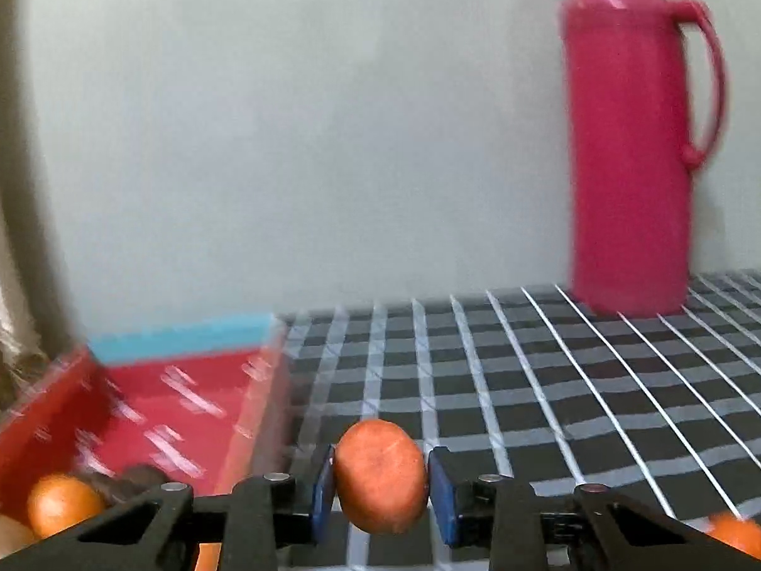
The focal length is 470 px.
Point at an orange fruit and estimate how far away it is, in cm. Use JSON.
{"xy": [381, 484], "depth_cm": 11.9}
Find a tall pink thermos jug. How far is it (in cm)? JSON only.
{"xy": [632, 124], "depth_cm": 33.4}
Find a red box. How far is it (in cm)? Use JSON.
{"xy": [183, 407], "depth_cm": 33.1}
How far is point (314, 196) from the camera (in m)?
0.486
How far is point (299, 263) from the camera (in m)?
0.515
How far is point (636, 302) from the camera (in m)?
0.394
